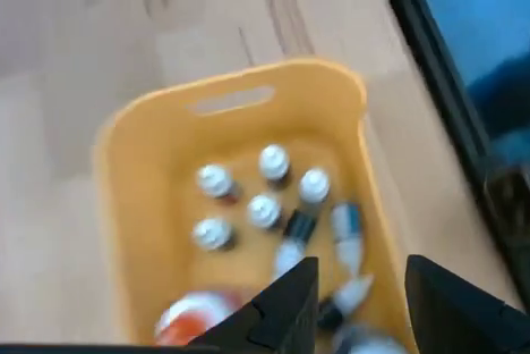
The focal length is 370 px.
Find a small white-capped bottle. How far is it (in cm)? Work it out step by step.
Position in the image: (215, 180)
Edges: (208, 194), (229, 174)
Apparent size = √((229 - 208)² + (194 - 174)²) = 29 px
Real size ≈ 1.8 cm
Depth = focal length · real size / apparent size = 370 · 1.8 / 29 = 23.0 cm
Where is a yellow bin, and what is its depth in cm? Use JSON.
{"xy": [164, 137], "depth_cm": 21.8}
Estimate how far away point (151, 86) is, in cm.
27.8
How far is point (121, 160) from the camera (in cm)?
19.5
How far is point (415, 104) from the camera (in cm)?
27.8
